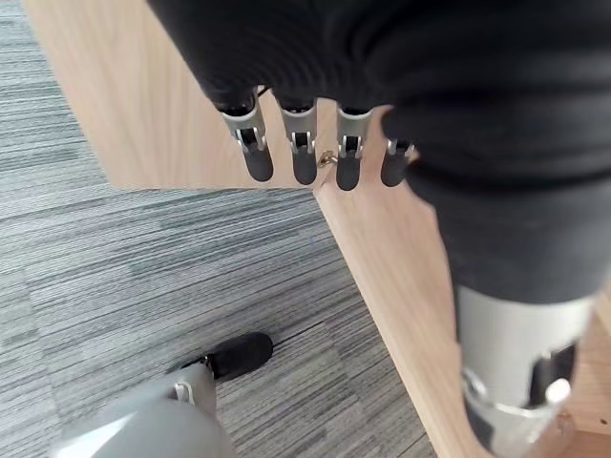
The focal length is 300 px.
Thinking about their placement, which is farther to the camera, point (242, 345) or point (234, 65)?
point (242, 345)

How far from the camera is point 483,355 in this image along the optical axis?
7.3cm

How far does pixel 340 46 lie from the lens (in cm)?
6.3

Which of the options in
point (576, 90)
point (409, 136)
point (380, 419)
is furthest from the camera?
point (380, 419)

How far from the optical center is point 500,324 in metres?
0.066

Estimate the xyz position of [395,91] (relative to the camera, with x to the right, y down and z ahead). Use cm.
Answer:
(1.7, -3.1, 6.1)

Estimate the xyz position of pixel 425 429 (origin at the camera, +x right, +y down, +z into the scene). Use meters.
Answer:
(0.213, 0.346, 0.565)

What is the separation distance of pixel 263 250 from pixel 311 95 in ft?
1.670

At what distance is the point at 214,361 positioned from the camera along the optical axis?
0.495m

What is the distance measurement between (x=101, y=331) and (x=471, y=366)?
21.48 inches

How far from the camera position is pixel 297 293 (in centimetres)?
57.4

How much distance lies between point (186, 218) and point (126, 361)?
254 mm

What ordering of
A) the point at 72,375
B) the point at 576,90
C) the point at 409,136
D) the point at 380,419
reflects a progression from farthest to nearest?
the point at 380,419 → the point at 72,375 → the point at 409,136 → the point at 576,90

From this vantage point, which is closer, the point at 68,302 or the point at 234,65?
the point at 234,65

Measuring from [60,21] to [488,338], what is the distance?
13.58 inches

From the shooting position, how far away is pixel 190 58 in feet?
0.260

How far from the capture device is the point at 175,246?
53.6cm

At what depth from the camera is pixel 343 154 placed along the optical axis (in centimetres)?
17.1

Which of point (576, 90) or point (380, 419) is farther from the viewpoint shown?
point (380, 419)

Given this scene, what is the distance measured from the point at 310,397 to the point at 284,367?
69 millimetres

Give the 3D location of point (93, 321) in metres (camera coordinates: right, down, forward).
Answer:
(-0.342, 0.118, 0.469)

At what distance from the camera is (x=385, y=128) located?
0.243 ft

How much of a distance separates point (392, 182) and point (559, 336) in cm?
13.2
